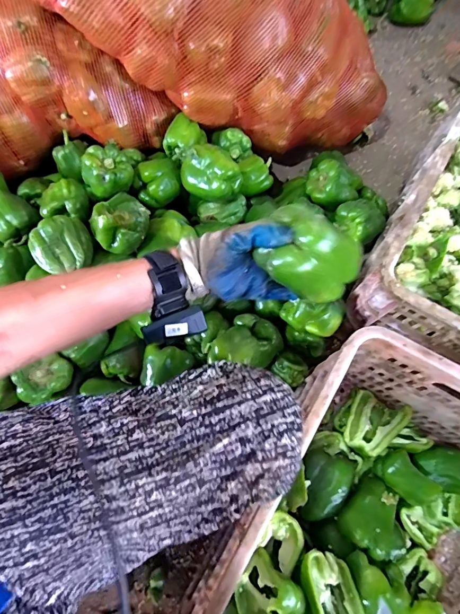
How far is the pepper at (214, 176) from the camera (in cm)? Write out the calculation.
Edge pixels: (180, 172), (241, 172)
True size ≈ 11.0 cm
Apparent size = 241 − 180 = 61 px
Focal length ≈ 370 px
Depth = focal length × true size ÷ apparent size = 370 × 11.0 ÷ 61 = 66.7 cm
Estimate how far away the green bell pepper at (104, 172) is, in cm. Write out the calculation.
Edge pixels: (107, 145), (107, 199)
True size ≈ 9.3 cm
Apparent size = 199 − 145 = 54 px
Depth = focal length × true size ÷ apparent size = 370 × 9.3 ÷ 54 = 63.7 cm
